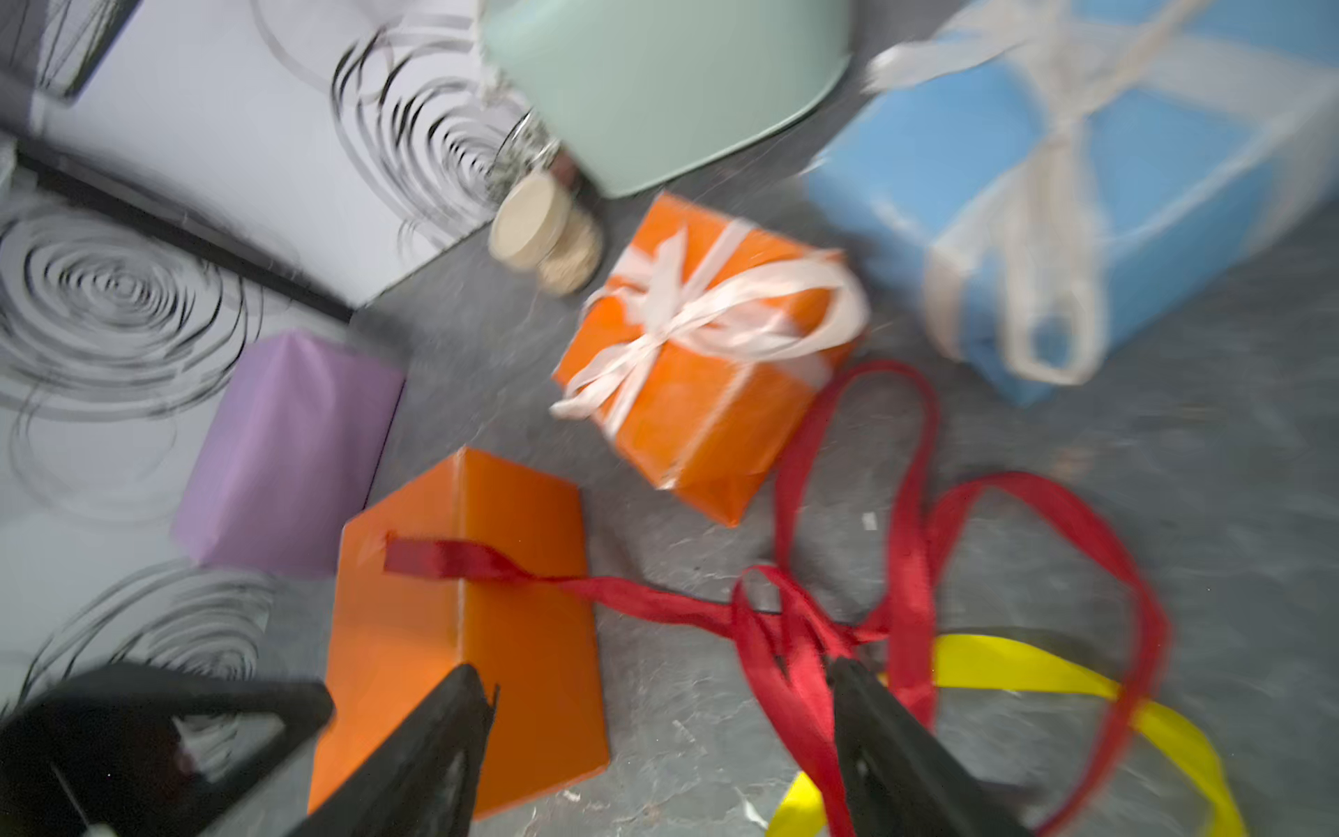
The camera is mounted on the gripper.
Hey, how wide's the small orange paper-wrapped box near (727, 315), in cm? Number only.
14.0

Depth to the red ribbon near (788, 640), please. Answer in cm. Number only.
24.8

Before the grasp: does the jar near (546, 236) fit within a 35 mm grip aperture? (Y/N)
N.

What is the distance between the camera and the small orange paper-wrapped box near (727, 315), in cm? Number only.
23.1

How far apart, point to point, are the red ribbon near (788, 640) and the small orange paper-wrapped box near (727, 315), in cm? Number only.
16.2

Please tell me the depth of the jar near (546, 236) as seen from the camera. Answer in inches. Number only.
15.2

